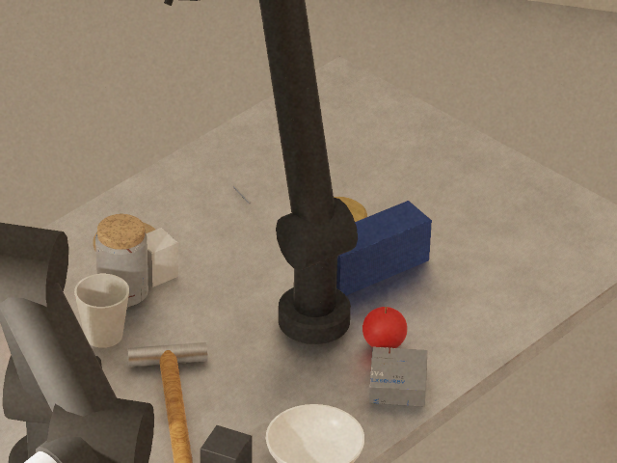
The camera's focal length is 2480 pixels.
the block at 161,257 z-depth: 11.7 ft
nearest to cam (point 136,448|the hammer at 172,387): Point 136,448
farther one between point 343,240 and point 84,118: Point 84,118
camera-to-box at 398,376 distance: 11.2 ft
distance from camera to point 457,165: 12.6 ft
